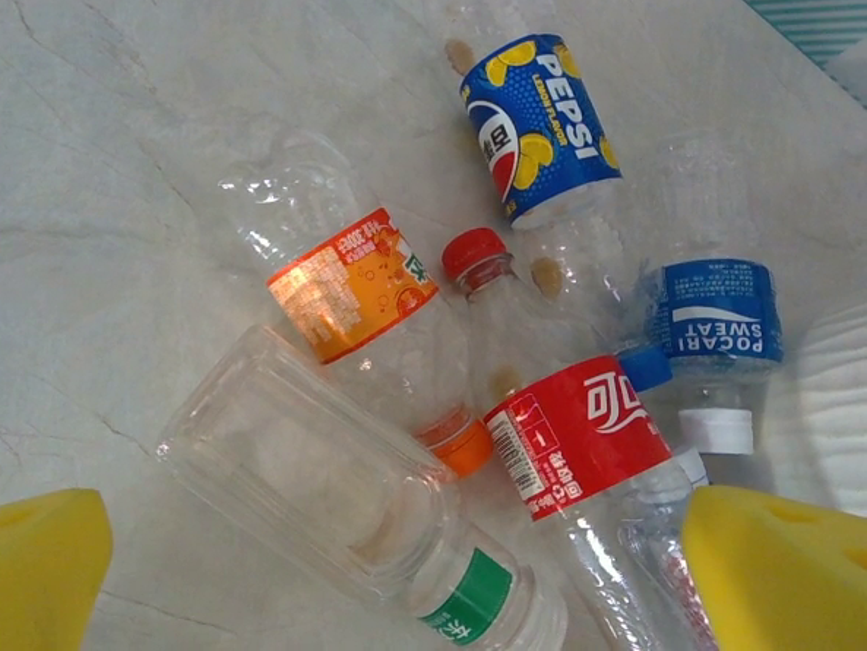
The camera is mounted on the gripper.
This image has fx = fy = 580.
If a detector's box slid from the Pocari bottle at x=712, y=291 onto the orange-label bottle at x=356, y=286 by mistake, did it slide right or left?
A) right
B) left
B)
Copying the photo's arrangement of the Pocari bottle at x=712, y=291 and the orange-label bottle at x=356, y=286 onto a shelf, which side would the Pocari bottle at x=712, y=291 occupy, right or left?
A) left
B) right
B)
